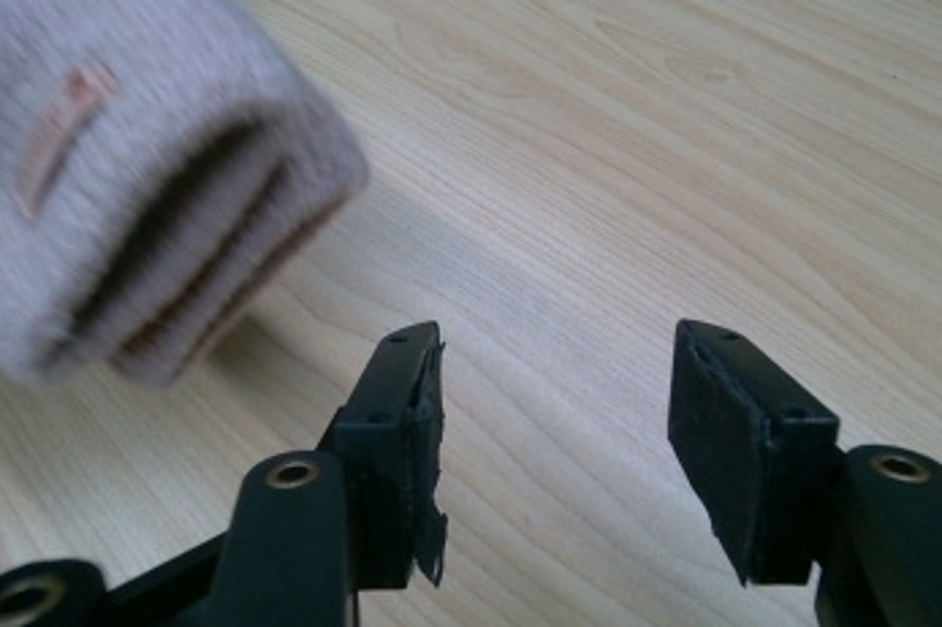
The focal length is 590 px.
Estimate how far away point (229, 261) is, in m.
0.131
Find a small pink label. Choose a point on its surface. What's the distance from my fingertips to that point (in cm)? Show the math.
Where the fingertips would meet: at (553, 359), depth ~ 11.2 cm
Small pink label: at (90, 88), depth ~ 10.4 cm
Forward = object depth - fingertip depth = 10.4 - 11.2 = -0.8 cm
Right of the fingertips ~ -8.3 cm
Down from the fingertips ~ -4.9 cm
Total distance = sqrt(forward**2 + right**2 + down**2) = sqrt((-0.8)**2 + (-8.3)**2 + (-4.9)**2) = 9.7 cm
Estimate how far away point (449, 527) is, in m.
0.165
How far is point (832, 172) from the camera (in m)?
0.229
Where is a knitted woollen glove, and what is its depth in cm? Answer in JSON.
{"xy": [153, 158], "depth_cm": 10.2}
